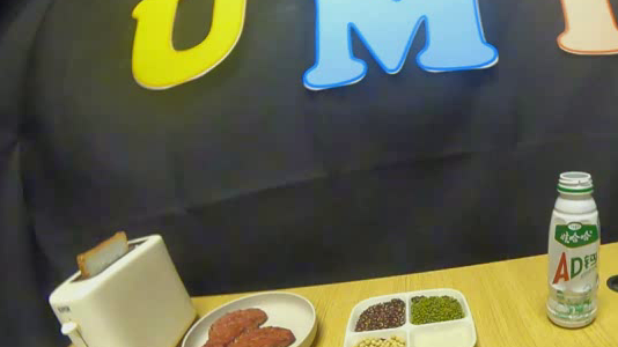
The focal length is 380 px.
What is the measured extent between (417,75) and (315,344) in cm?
51.7

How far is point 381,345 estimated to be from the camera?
380mm

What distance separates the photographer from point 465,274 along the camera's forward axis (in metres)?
0.525

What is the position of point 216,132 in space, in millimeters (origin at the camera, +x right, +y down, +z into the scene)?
(-185, -94, 725)

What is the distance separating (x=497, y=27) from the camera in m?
0.604

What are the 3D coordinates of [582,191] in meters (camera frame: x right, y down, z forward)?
(0.262, 0.011, 0.300)

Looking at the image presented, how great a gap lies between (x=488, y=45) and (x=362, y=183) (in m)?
0.366

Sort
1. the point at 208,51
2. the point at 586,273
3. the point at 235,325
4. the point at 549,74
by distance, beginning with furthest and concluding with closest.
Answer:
1. the point at 208,51
2. the point at 549,74
3. the point at 235,325
4. the point at 586,273

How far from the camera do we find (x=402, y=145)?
65.2 cm

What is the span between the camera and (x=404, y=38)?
64.5cm

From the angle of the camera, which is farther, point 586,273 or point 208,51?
point 208,51

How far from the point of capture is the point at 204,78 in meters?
0.728

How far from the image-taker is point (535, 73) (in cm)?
59.0

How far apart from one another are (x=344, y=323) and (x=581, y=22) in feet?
2.457

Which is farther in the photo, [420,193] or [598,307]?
[420,193]

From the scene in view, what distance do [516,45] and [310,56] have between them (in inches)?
14.71

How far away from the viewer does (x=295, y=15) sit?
2.255ft

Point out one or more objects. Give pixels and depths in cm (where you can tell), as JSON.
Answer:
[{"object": "white toaster", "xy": [127, 309]}, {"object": "milk bottle", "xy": [573, 252], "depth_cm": 29.5}]
